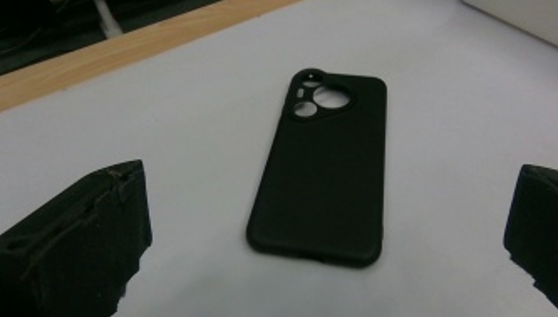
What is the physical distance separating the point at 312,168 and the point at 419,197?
0.07 m

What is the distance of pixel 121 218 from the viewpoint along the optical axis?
76 millimetres

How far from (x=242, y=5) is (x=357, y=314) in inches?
14.99

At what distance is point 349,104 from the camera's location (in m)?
0.27

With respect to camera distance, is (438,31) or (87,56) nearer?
(438,31)

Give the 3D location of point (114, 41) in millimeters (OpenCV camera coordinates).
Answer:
(-181, -130, 411)

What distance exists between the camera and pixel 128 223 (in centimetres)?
7.9

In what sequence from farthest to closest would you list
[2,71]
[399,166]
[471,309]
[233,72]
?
[2,71], [233,72], [399,166], [471,309]

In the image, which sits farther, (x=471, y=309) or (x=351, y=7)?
(x=351, y=7)

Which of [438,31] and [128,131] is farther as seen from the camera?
[438,31]

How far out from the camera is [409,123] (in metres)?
0.27

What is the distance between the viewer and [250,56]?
339 millimetres

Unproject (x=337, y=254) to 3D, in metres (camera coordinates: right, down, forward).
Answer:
(0.032, 0.052, 0.196)

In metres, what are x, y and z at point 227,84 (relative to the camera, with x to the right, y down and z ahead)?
(-0.044, -0.063, 0.314)

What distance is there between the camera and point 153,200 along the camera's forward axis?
239mm

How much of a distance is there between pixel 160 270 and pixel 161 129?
11.6 centimetres

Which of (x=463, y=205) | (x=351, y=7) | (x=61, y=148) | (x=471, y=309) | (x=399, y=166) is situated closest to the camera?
(x=471, y=309)

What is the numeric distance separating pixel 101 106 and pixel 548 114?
1.159ft

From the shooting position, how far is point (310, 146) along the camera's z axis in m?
0.25

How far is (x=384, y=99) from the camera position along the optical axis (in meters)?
0.28

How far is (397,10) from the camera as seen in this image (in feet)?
1.24

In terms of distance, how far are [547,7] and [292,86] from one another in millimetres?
237

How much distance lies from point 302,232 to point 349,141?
0.08 meters
